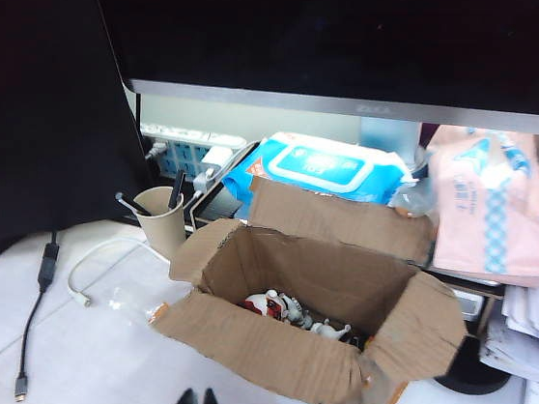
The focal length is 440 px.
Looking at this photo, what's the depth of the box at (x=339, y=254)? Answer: around 17.8 inches
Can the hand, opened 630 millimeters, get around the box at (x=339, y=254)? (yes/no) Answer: yes
